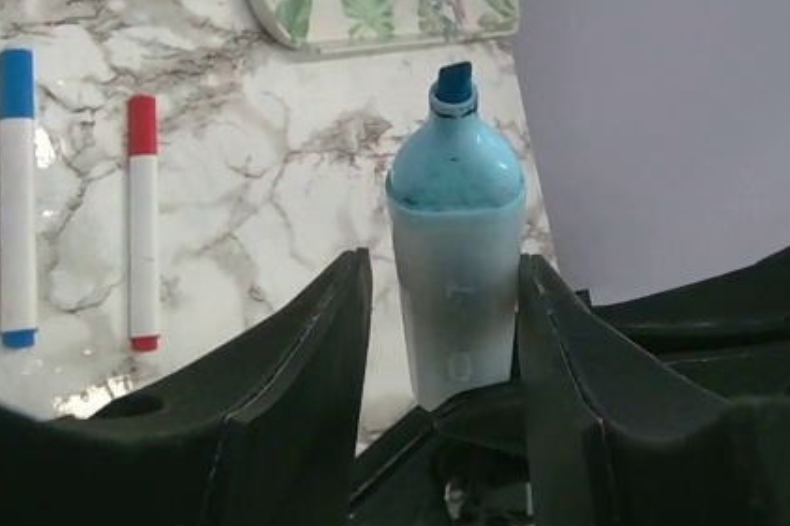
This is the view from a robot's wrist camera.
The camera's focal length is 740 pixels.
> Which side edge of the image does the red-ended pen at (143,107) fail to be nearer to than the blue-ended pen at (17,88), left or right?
left
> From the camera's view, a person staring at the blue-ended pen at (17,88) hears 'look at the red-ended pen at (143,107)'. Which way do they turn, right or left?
right
